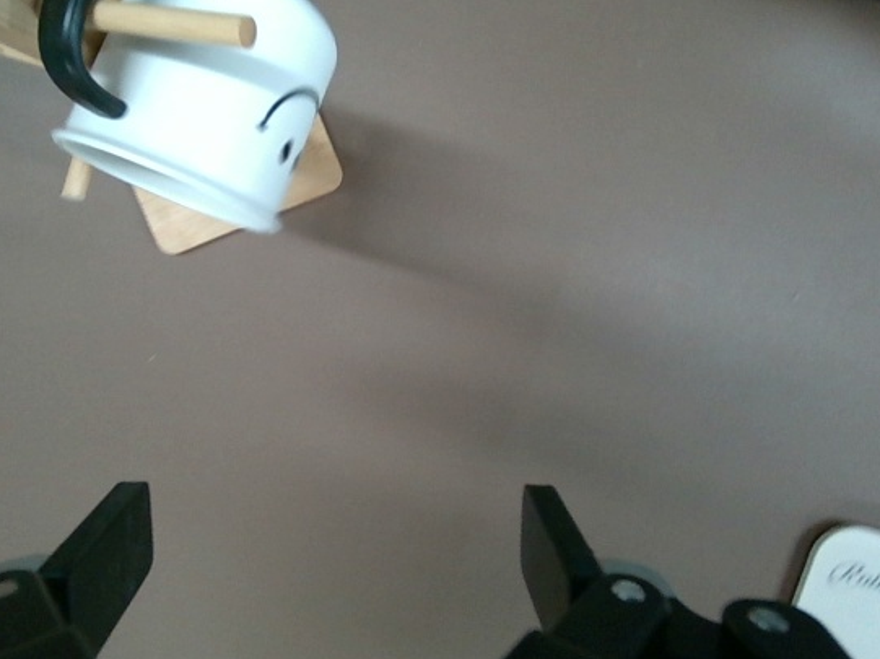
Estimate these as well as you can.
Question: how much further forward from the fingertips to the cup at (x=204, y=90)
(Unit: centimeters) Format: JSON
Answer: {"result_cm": 6.4}

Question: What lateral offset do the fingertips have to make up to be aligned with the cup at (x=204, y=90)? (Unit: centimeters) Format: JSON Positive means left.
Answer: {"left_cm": 4.9}

